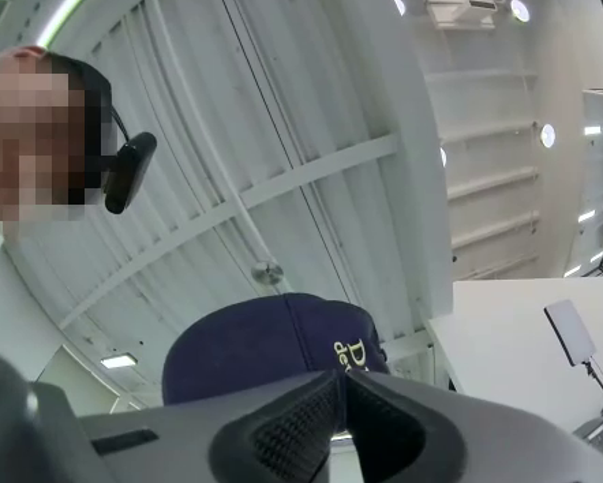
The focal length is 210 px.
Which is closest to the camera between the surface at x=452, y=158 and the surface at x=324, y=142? The surface at x=324, y=142.
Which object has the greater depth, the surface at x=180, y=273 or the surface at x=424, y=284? The surface at x=180, y=273.
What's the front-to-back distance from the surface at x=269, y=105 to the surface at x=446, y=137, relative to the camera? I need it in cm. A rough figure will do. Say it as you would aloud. Two hundred forty-eight centimetres.
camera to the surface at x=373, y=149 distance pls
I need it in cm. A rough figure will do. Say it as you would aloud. One hundred thirteen centimetres.
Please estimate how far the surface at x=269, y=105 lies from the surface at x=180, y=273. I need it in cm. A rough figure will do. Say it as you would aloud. One hundred fifty-eight centimetres.
